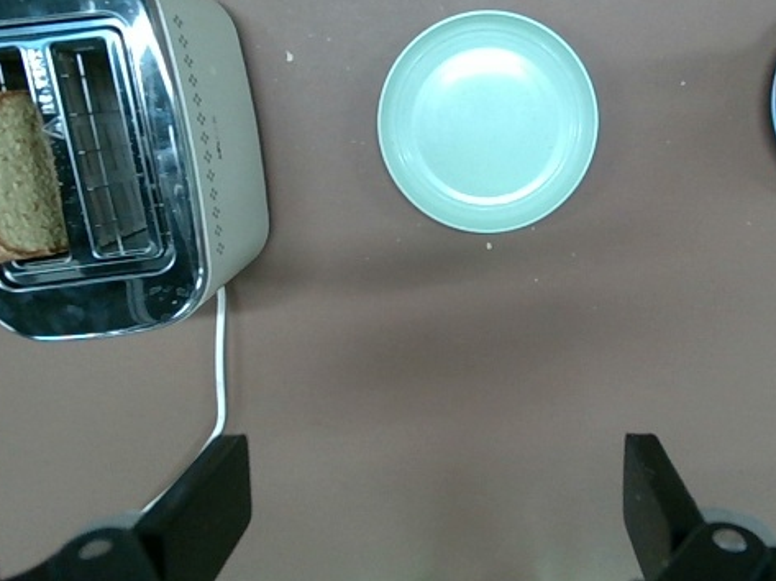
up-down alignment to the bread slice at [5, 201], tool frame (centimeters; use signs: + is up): 4.6
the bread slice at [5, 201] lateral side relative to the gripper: left
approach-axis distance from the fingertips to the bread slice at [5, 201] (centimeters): 22.3
